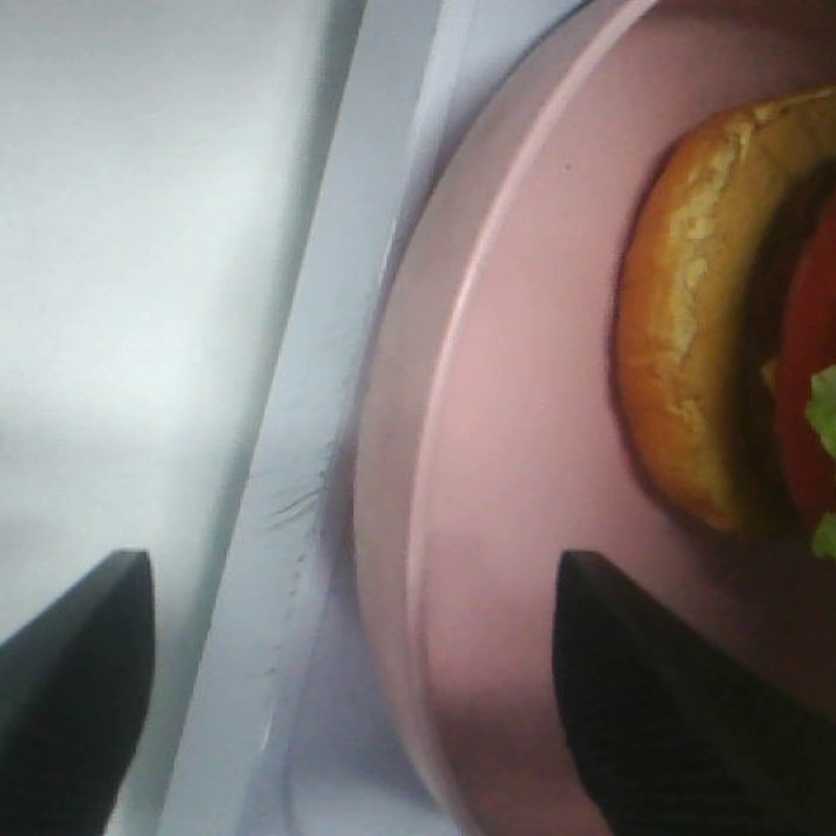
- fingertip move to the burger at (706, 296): 80 mm right, 20 mm up and 89 mm forward
